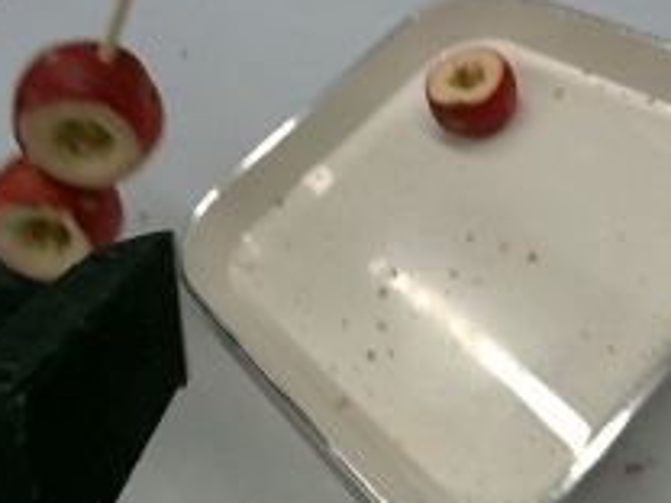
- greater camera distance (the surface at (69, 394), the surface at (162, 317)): surface at (162, 317)
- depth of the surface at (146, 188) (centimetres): 29
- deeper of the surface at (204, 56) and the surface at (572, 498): surface at (204, 56)
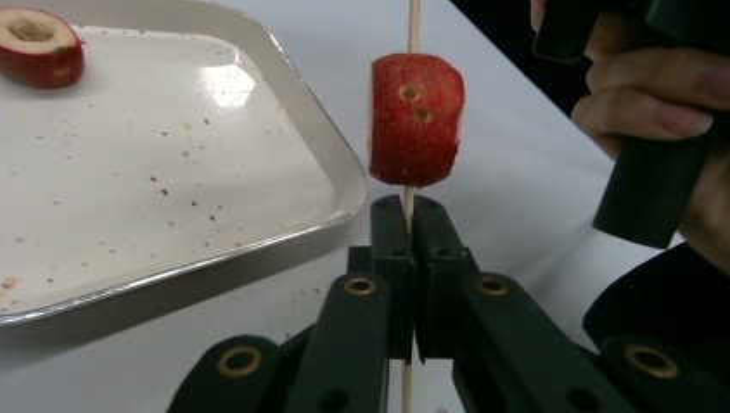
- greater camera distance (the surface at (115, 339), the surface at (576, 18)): surface at (576, 18)
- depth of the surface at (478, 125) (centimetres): 30
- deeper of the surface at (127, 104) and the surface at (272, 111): surface at (272, 111)
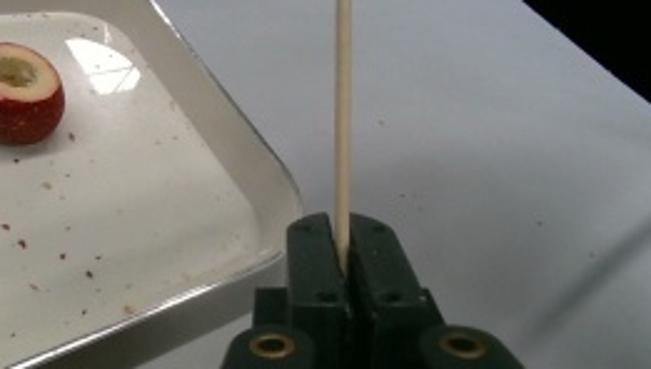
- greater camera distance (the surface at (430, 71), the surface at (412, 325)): surface at (430, 71)
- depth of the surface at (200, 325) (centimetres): 15
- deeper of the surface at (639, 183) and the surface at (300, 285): surface at (639, 183)
